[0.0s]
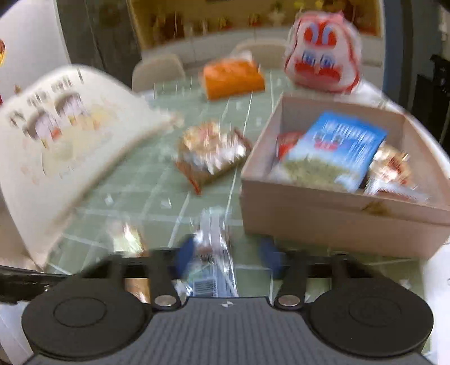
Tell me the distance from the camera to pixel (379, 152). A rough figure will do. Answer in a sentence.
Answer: That's 206 mm.
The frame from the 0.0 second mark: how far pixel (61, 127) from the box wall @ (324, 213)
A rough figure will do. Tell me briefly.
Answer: Around 387 mm, point to point.
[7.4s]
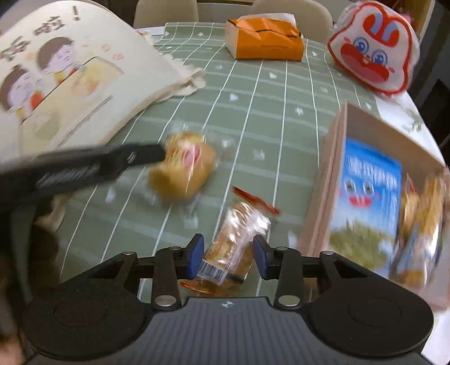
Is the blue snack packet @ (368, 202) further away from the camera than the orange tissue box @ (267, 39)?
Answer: nope
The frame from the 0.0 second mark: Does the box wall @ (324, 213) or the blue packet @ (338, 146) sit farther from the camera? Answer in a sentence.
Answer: It's the blue packet.
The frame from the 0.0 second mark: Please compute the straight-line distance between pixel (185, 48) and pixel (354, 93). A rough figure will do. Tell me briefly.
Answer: Roughly 1212 mm.
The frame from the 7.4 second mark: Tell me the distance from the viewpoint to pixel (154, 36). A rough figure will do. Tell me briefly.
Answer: Somewhere near 463 mm.
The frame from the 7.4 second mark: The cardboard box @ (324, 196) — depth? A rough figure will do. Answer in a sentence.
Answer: That's 164 mm.
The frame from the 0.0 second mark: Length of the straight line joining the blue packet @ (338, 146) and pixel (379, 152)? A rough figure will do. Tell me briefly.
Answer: About 65 mm.
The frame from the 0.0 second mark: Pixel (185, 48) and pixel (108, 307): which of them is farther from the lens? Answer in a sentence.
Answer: Pixel (185, 48) sits farther back.
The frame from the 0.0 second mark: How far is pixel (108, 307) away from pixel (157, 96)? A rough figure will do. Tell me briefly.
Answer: Close to 715 mm.
